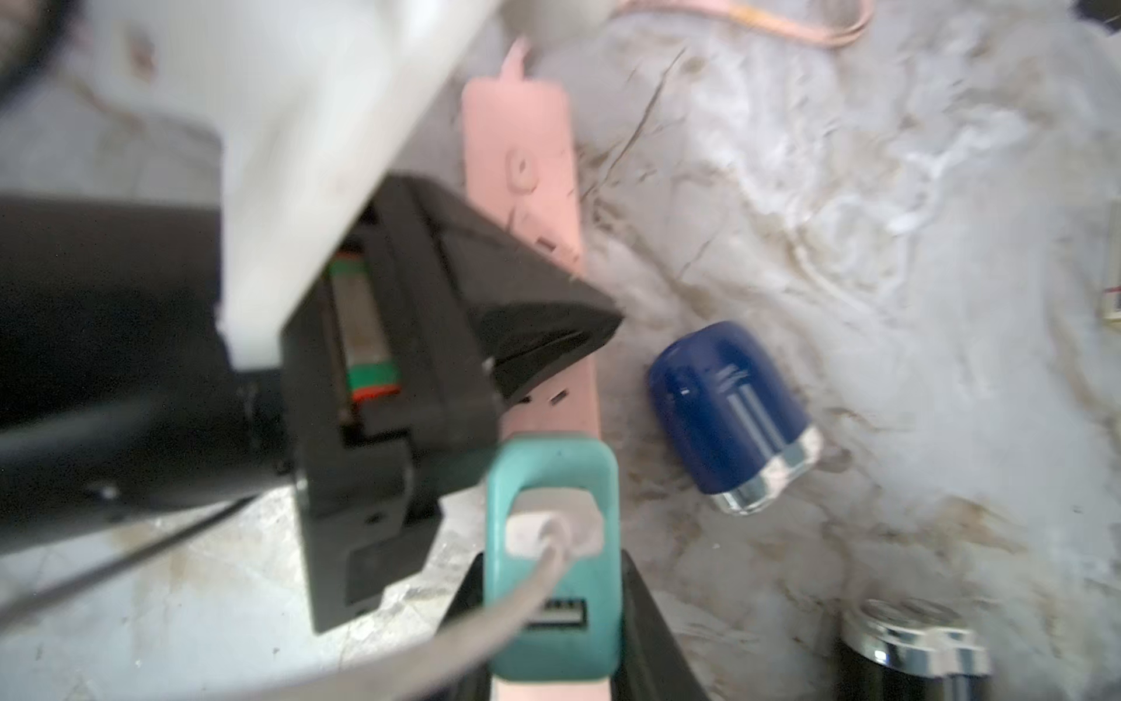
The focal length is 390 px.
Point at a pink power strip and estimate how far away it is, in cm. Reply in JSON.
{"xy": [519, 162], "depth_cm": 15.5}
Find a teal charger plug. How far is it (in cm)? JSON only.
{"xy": [570, 646], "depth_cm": 6.8}
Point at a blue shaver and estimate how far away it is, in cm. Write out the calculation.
Location: (745, 436)
Endpoints: (678, 453), (783, 381)
Size in the image = √((783 − 678)² + (453 − 381)²) = 127 px
True size ≈ 5.1 cm
Depth = focal length × true size ÷ size in the image = 390 × 5.1 ÷ 127 = 15.7 cm
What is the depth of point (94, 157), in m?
0.154
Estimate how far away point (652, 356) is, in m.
0.186
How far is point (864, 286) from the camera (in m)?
0.213
